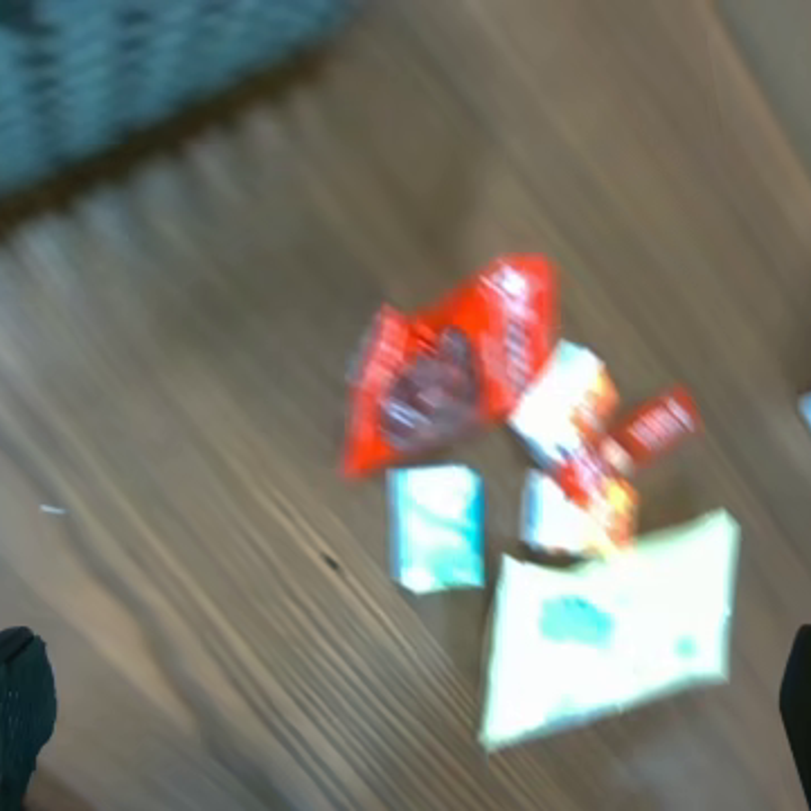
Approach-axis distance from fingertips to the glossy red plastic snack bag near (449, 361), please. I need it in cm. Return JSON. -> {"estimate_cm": 33.8}
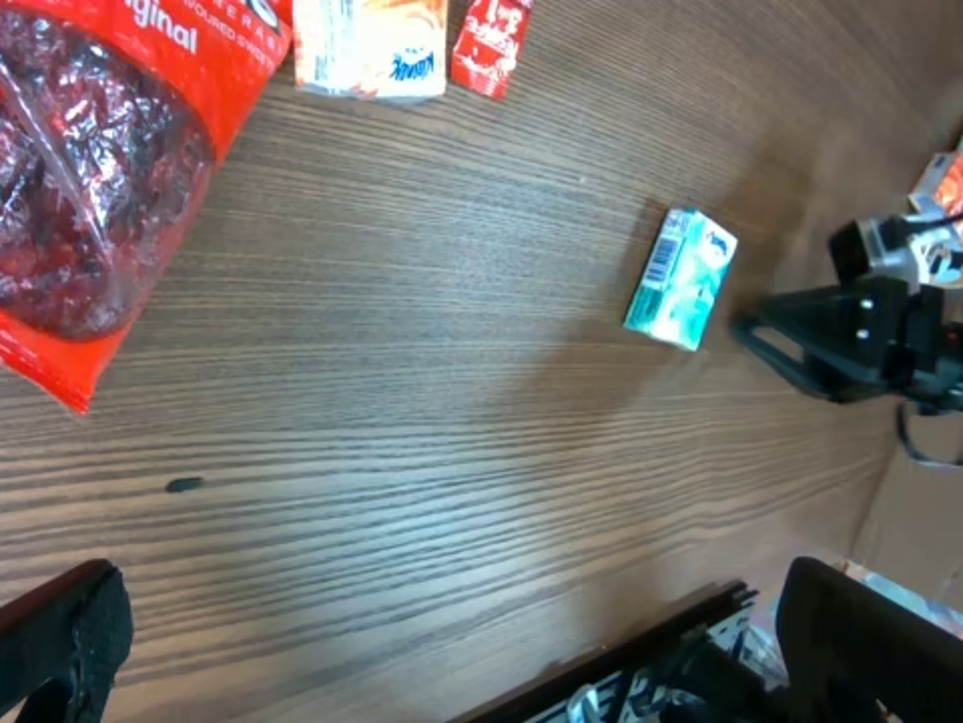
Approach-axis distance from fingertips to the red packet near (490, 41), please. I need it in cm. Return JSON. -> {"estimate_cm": 21.9}
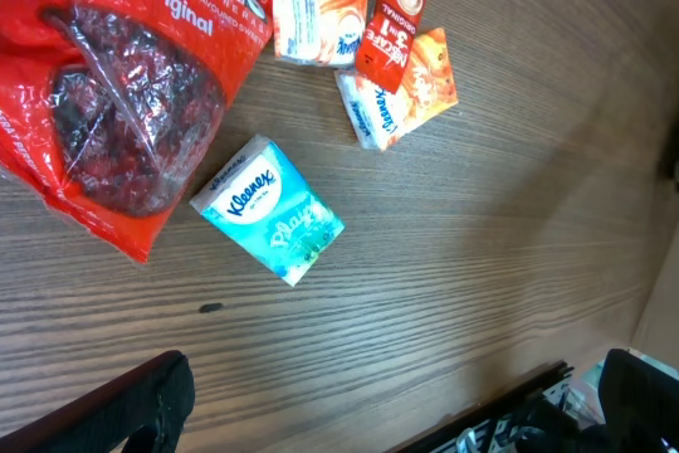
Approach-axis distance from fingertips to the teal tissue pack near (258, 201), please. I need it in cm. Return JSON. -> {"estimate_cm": 12.3}
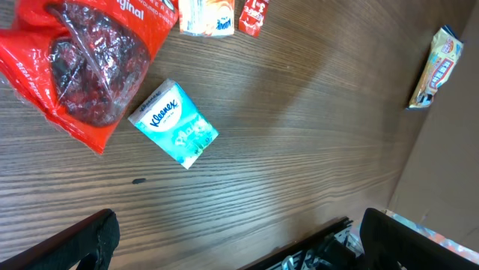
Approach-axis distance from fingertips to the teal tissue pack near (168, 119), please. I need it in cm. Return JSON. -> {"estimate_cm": 12.5}
